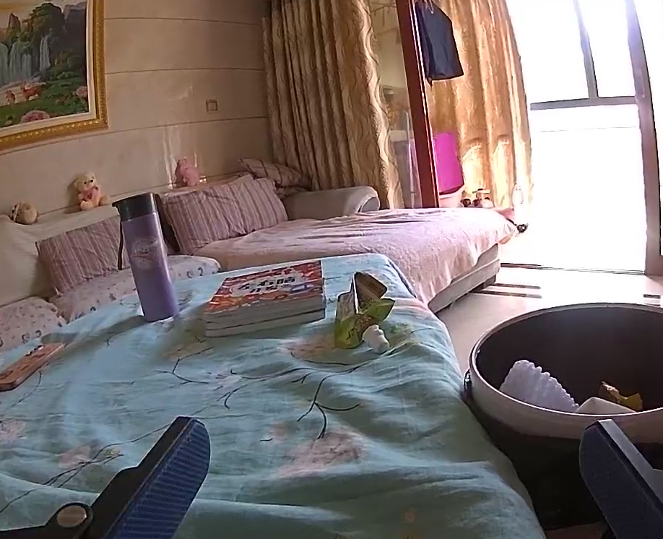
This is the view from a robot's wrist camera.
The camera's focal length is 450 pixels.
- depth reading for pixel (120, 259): 2.0 meters
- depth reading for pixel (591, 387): 0.3 meters
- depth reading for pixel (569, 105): 2.7 meters
